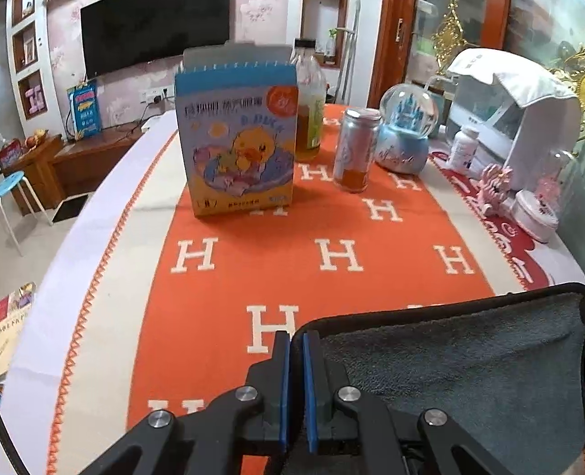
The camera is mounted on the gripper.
How far off is the surface at x=148, y=76 from whoever took this picture? Tell me briefly. The z-distance from the camera to the surface at x=148, y=76 is 1.584m.
So how far is the surface at x=365, y=175 from the surface at x=226, y=68? Tell me briefly. The distance from the surface at x=365, y=175 to the surface at x=226, y=68 is 0.230m.
Estimate the real-world distance between the surface at x=185, y=359 and the surface at x=393, y=374. Tell me briefly. distance from the surface at x=185, y=359 to the surface at x=393, y=374 is roughly 0.156m
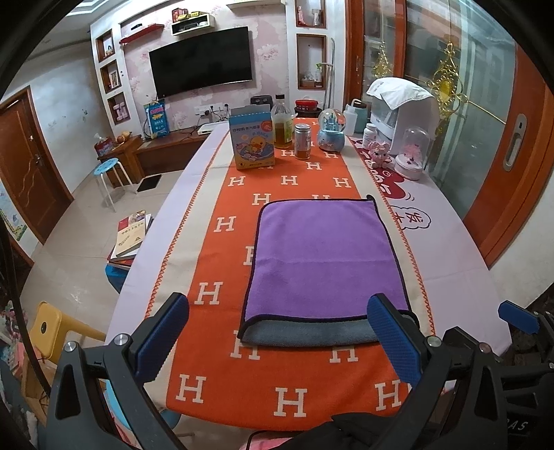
How far off is the surface at x=270, y=127 from whoever took this picture? Tell me briefly. The z-distance from the camera to the surface at x=270, y=127 is 0.549m.
So how far is the surface at x=270, y=127 from the surface at x=214, y=330? Tell me briefly. The distance from the surface at x=270, y=127 to the surface at x=214, y=330 is 0.523m.
Estimate the real-world distance between the surface at x=214, y=316 and the surface at x=457, y=236. Tell me briefly. distance from the surface at x=214, y=316 to the surface at x=457, y=236 is roughly 0.615m
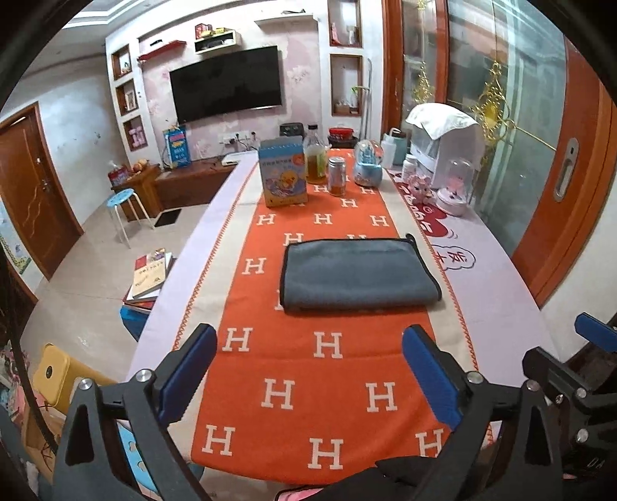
How far off is the surface at x=196, y=164 from whoever took this picture? Tell me briefly. The z-distance from the camera to the surface at x=196, y=164 is 2.167m.
So how far is the surface at x=164, y=226 from the surface at x=264, y=374? Tell me briefly. The distance from the surface at x=164, y=226 to the surface at x=264, y=374 is 2.204m.
Estimate the real-world distance between the surface at x=359, y=341 and the surface at x=196, y=164. Tell me briefly. distance from the surface at x=359, y=341 to the surface at x=196, y=164 is roughly 2.483m
